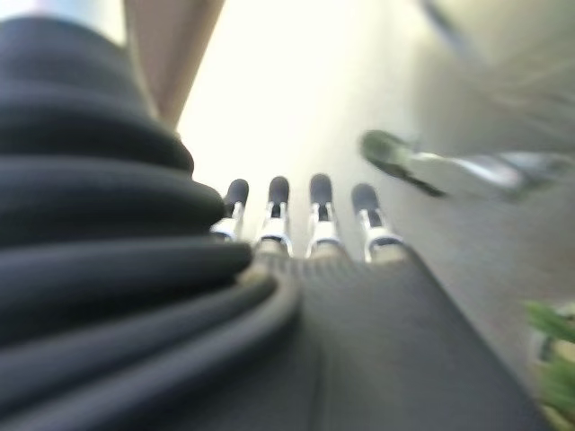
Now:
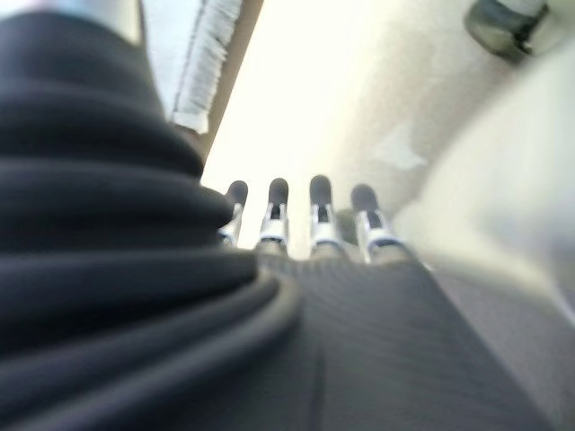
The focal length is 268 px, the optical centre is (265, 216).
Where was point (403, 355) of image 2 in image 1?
on the gripper
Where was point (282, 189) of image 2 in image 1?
on the gripper
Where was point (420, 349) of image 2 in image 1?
on the gripper
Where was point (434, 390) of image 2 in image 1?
on the gripper
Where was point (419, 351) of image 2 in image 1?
on the gripper
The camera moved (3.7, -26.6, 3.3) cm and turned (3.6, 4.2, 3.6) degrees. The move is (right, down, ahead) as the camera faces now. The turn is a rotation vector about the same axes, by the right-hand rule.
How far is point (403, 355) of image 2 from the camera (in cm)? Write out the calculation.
Same point in image 1: it moves with the camera, so can't triangulate
Depth by eye ≈ 5.7 cm
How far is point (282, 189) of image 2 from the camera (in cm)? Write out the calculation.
Same point in image 1: it moves with the camera, so can't triangulate
Depth by eye ≈ 14.6 cm
